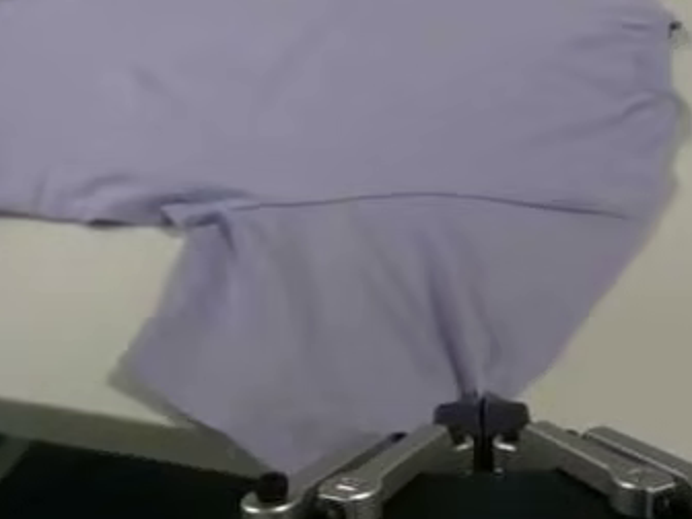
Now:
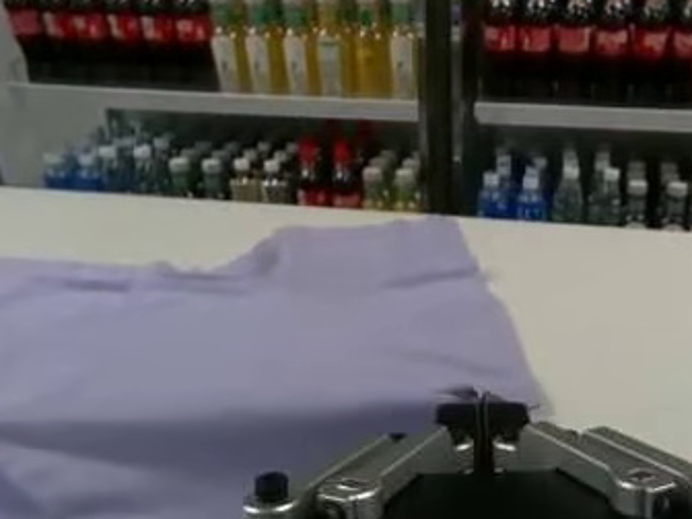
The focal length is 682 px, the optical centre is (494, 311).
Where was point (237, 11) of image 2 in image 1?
out of view
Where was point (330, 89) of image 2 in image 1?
out of view
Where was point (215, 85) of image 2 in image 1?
out of view
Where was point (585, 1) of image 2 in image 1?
out of view
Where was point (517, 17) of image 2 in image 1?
out of view
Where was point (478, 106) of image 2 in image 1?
out of view
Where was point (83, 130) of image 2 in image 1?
out of view
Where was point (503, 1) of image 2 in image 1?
out of view
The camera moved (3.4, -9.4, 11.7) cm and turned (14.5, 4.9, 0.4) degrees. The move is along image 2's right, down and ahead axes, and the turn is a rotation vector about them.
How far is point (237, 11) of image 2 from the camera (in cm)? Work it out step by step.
In image 1: out of view, so can't triangulate
Estimated depth ~ 132.3 cm
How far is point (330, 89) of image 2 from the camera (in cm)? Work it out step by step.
In image 1: out of view, so can't triangulate
Estimated depth ~ 135.0 cm
